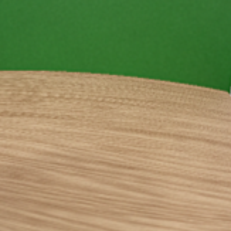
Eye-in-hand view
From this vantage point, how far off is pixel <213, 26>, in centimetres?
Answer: 52.7 cm or so.
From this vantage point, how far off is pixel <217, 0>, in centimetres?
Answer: 50.9 cm or so.
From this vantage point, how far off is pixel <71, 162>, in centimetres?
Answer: 18.1 cm or so.
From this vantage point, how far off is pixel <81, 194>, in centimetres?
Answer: 14.4 cm or so.
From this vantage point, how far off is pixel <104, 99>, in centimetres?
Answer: 36.3 cm or so.
